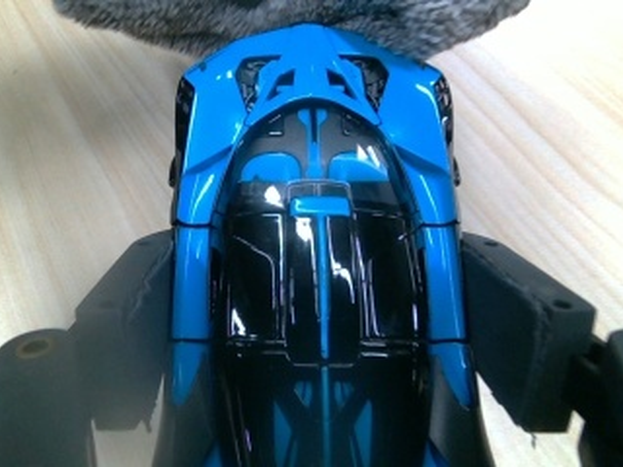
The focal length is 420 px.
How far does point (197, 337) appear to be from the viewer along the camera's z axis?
3.00 inches

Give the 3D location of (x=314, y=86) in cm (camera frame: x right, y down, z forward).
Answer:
(0.0, -3.1, 8.9)

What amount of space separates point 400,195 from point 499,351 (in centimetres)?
3.3

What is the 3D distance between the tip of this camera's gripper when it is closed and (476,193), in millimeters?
108

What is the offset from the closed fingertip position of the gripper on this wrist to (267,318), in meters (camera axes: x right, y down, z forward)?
(-0.007, 0.009, -0.034)

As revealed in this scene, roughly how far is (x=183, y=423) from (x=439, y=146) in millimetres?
71

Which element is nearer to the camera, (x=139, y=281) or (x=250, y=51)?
(x=139, y=281)

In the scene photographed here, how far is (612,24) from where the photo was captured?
233 mm

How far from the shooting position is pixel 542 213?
187 millimetres

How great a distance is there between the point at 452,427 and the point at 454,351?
0.042 ft

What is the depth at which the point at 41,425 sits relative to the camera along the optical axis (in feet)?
0.15

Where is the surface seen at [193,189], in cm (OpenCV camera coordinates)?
(-2.3, -0.9, 8.1)

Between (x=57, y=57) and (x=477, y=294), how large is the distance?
0.788 ft

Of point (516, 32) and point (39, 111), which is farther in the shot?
point (516, 32)

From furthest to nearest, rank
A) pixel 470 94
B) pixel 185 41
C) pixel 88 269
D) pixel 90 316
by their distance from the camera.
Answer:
pixel 470 94 → pixel 88 269 → pixel 185 41 → pixel 90 316

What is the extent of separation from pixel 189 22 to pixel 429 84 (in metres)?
0.09

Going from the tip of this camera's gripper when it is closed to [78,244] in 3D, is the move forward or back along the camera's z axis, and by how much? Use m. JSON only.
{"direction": "forward", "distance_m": 0.061}

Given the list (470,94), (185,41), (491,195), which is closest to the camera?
(185,41)

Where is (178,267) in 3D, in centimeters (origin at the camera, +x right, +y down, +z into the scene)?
(-2.5, 0.6, 7.8)

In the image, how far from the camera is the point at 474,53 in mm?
223

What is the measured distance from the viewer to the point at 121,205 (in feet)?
0.59

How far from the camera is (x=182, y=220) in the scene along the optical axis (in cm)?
8.0

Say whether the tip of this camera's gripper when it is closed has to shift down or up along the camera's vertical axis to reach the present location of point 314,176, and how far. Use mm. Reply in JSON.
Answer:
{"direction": "up", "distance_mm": 18}

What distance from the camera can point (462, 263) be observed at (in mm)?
84

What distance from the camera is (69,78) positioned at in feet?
0.69

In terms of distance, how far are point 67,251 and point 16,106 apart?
9.2 centimetres

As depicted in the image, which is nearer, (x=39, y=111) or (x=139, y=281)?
(x=139, y=281)
